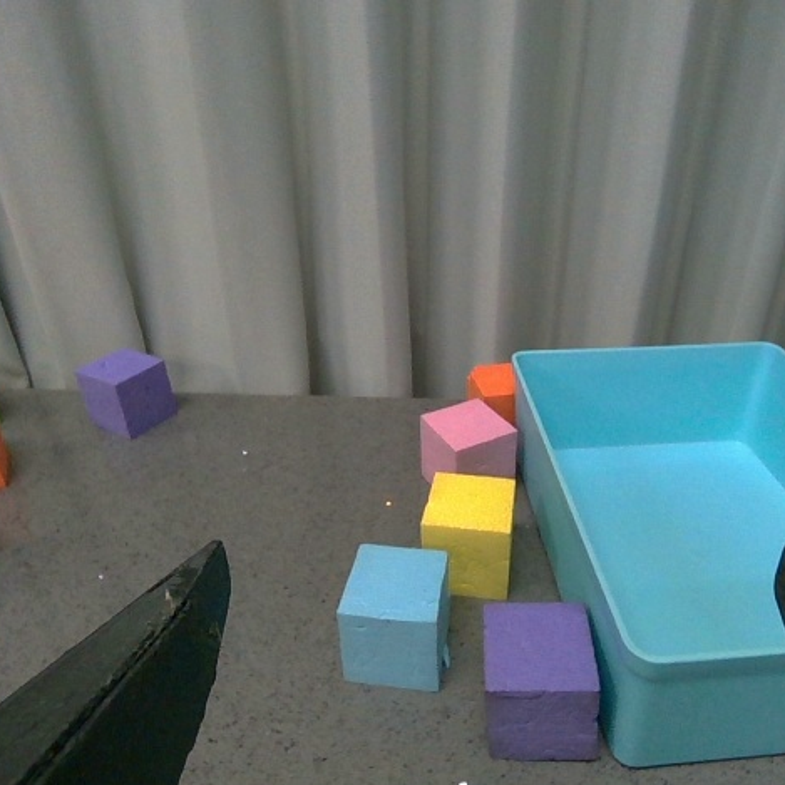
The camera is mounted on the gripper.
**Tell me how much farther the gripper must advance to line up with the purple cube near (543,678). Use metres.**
0.148 m

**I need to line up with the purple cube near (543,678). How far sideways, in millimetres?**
Right by 47 mm

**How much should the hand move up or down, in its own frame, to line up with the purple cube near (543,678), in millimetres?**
Down by 218 mm

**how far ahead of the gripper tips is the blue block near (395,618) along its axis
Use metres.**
0.190 m

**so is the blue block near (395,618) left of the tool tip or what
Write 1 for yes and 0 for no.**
1

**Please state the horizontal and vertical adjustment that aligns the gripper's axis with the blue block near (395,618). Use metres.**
Left by 0.030 m, then down by 0.220 m

